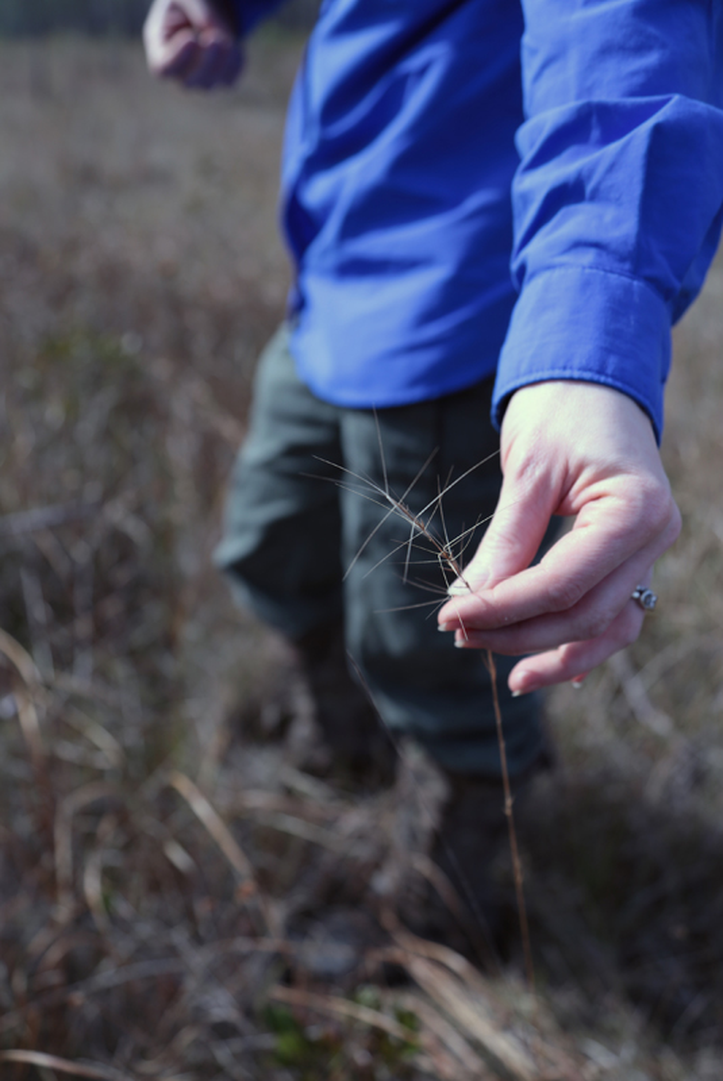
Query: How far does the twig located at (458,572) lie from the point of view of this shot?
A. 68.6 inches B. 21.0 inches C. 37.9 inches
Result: B
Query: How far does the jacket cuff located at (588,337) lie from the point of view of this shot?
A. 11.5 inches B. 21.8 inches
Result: B
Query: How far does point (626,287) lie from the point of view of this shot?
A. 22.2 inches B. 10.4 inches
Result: A
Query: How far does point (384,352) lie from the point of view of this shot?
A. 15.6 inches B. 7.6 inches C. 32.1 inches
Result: C
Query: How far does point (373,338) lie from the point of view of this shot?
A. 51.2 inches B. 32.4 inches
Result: B
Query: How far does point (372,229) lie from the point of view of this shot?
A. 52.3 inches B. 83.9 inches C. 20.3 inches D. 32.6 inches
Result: D
